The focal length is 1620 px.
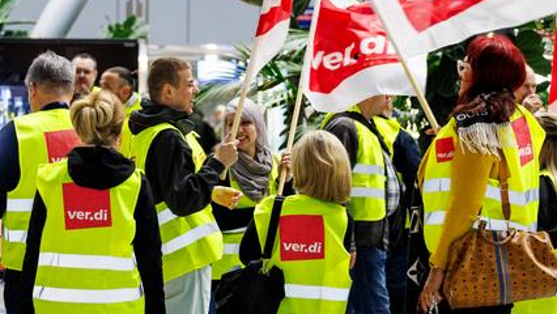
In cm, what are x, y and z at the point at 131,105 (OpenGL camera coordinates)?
(-80, 28, -883)

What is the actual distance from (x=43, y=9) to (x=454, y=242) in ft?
53.5

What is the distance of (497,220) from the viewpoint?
5988 millimetres

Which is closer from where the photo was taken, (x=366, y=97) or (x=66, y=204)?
(x=66, y=204)

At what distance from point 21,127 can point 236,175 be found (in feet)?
5.70

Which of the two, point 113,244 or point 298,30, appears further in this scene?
point 298,30

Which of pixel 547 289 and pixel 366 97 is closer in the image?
pixel 547 289

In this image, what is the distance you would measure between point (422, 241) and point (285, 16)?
5.62ft

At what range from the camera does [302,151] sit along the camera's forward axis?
629cm

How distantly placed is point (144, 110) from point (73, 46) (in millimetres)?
7156

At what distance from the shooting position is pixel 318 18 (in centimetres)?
841

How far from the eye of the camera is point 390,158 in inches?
353

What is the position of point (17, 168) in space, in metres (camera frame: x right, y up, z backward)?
(-1.05, -0.04, -6.50)

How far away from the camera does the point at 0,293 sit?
14.5 metres

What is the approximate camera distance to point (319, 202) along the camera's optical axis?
629cm

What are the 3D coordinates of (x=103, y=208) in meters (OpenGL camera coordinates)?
(-0.64, -0.19, -5.92)

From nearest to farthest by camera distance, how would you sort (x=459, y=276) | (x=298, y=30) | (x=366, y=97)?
(x=459, y=276) → (x=366, y=97) → (x=298, y=30)

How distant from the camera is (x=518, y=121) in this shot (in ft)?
19.9

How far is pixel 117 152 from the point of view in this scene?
598cm

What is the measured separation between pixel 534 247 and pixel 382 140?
3037mm

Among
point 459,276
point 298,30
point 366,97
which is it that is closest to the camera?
point 459,276

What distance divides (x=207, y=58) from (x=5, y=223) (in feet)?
55.7

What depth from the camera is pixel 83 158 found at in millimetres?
5916
